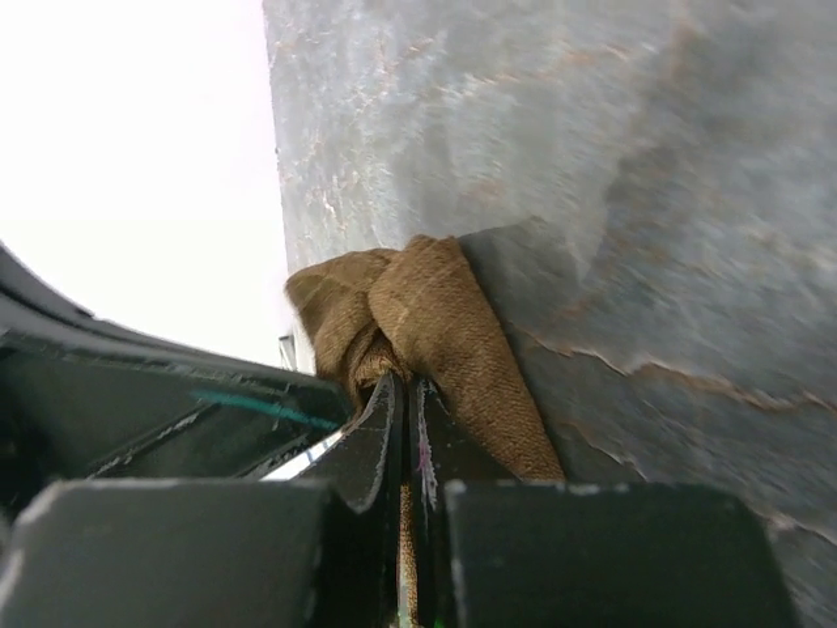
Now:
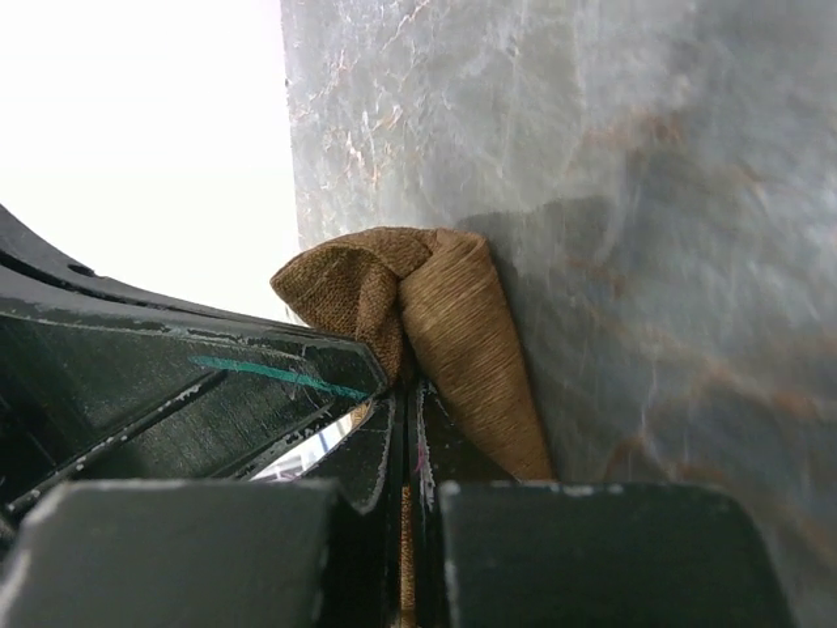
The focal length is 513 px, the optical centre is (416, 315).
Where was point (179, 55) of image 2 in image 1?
[186, 129]
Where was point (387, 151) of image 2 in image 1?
[351, 206]
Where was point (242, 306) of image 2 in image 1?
[239, 347]
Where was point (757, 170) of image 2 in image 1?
[533, 213]
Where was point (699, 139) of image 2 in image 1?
[508, 195]
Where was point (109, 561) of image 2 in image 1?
on the gripper
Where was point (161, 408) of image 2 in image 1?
moved
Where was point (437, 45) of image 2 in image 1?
[377, 130]
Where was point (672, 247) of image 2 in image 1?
[506, 262]
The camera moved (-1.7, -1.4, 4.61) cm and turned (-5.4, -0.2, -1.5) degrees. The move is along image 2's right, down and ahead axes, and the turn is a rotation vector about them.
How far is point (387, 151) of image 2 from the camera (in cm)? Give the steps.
Match in image 1: (351, 206)
Lens distortion: small
With the camera's turn undone = (351, 206) rotated by (5.4, 0.2, 1.5) degrees = (355, 153)
Disparity in x = 355 - 387 = -32 px
Pixels from centre = 355 - 416 = -61 px
Depth = (focal length * move right - pixels from centre * move ahead) / disparity = (513 * (-1.7) - (-61) * 4.61) / (-32) = (-872.1 - (-281.21)) / (-32) = -590.89 / (-32) = 18.5 cm
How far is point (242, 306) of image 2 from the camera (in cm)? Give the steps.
Match in image 1: (239, 347)
Lens distortion: small
With the camera's turn undone = (239, 347) rotated by (5.4, 0.2, 1.5) degrees = (241, 294)
Disparity in y = 294 - 306 = -12 px
Pixels from centre = 294 - 315 = -21 px
Depth = (focal length * move down - pixels from centre * move ahead) / disparity = (513 * (-1.4) - (-21) * 4.61) / (-12) = (-718.2 - (-96.81)) / (-12) = -621.39 / (-12) = 51.8 cm
